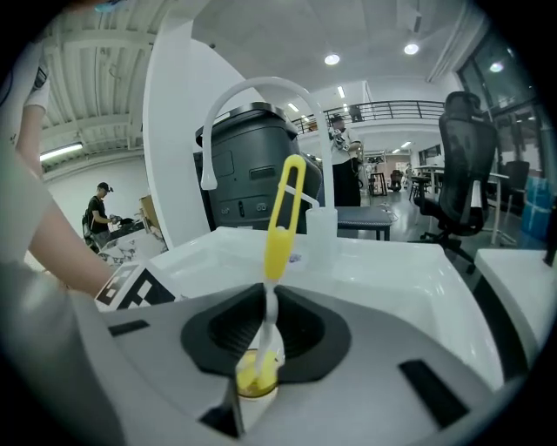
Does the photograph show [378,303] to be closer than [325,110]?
Yes

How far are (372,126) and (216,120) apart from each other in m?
5.799

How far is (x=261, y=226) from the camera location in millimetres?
655

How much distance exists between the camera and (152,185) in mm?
507

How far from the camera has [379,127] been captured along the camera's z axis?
3.370 meters

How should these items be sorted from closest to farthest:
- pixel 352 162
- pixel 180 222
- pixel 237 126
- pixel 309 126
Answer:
pixel 237 126, pixel 180 222, pixel 352 162, pixel 309 126

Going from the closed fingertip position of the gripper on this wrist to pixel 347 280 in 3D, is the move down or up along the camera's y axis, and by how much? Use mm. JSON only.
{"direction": "down", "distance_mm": 47}

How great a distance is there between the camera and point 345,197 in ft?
5.309

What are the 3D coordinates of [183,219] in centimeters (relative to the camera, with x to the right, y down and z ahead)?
(-46.8, -1.5, 61.9)

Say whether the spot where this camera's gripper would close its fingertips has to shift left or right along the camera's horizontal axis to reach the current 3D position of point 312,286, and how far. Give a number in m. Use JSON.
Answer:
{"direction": "right", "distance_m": 0.085}

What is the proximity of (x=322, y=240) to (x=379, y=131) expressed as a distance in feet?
19.791

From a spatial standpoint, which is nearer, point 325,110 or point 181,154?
point 181,154

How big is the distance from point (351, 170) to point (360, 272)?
1.704 meters

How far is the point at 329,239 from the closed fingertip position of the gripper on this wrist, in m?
0.151

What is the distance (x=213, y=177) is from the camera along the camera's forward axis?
0.695ft

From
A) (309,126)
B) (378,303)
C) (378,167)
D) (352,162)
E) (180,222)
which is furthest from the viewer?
(309,126)

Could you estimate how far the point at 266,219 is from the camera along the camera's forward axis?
633 millimetres

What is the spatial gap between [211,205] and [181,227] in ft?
0.717

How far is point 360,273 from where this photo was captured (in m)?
0.197

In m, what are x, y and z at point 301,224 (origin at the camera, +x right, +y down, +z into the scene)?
(0.154, 0.012, 0.670)

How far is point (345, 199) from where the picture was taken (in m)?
1.639

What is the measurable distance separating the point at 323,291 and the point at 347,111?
6327mm

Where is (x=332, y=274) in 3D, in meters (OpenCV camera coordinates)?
(0.111, 0.096, 0.216)

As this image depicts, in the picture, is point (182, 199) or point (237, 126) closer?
point (237, 126)

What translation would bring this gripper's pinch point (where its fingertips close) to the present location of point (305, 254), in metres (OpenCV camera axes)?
(0.085, 0.022, 0.184)

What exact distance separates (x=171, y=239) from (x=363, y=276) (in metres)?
0.764

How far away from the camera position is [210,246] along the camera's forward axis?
17.12 inches
